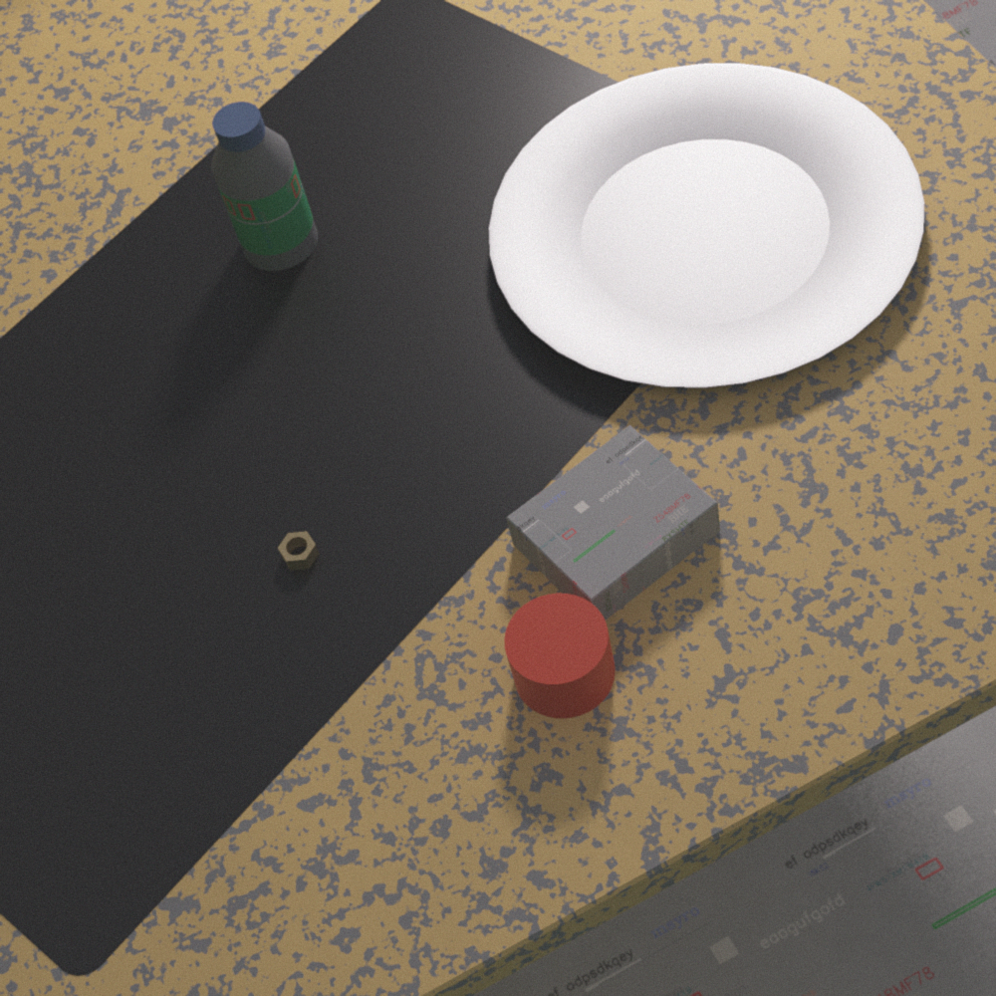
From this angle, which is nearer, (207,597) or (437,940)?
(437,940)

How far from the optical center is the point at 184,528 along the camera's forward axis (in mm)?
1101

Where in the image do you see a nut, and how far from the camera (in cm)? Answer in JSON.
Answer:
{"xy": [295, 543], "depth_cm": 107.7}

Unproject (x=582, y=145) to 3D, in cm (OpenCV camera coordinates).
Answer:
(5.5, -23.0, 121.3)

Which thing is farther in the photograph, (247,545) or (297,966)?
(247,545)

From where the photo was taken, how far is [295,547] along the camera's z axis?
1080 millimetres

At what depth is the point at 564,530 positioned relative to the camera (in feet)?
3.36

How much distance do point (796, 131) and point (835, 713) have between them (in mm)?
414

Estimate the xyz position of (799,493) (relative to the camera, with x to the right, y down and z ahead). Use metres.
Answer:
(0.170, -0.003, 1.051)

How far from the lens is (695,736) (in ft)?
3.20

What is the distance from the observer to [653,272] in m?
1.15

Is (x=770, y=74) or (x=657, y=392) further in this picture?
(x=770, y=74)

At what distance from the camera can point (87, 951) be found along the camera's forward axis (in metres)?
0.96

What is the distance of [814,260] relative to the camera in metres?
1.14

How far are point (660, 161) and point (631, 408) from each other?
19.6cm

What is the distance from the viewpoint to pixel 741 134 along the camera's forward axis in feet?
3.96

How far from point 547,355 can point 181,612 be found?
26.9 cm

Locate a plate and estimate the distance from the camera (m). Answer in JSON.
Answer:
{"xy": [706, 225], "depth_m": 1.168}

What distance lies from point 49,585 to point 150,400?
13.9 centimetres
